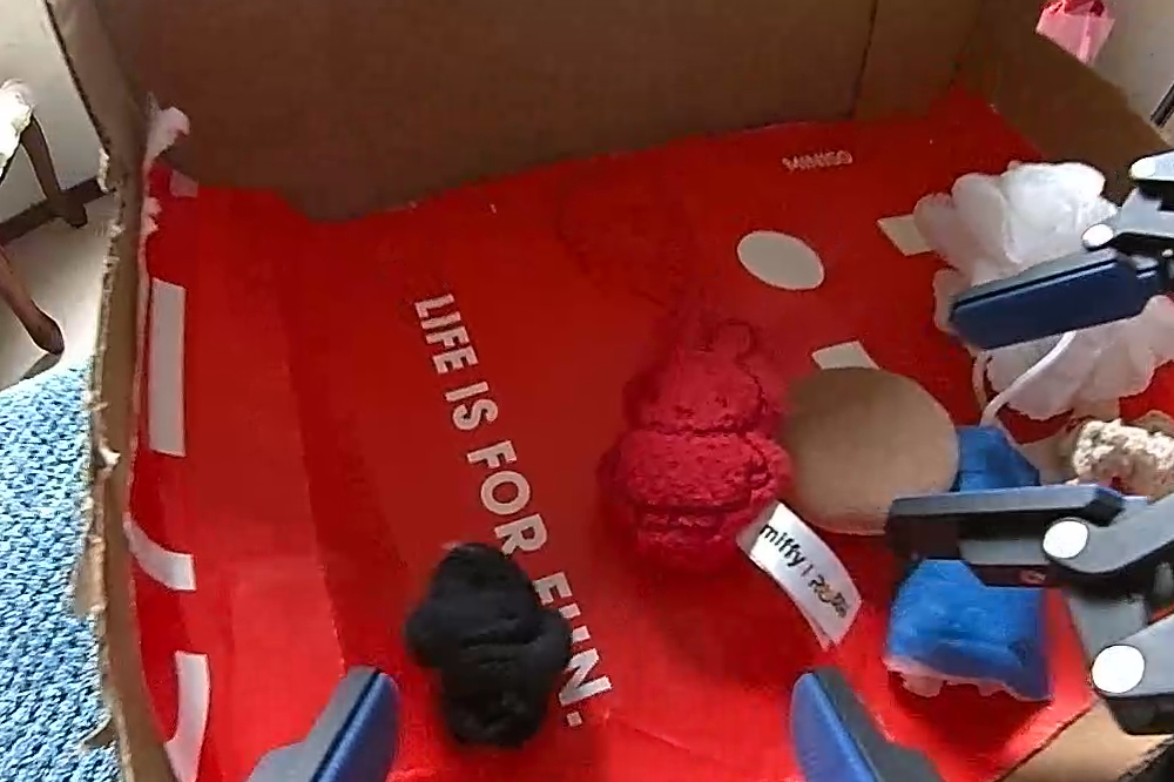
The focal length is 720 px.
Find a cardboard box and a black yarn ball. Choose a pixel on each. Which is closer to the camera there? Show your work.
Cardboard box: pixel (499, 32), depth ≈ 19.0 cm
Black yarn ball: pixel (490, 660), depth ≈ 13.7 cm
Depths: 13.7 < 19.0
Answer: black yarn ball
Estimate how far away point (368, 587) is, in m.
0.157
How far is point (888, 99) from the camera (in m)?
0.260
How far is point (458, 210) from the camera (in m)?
0.234
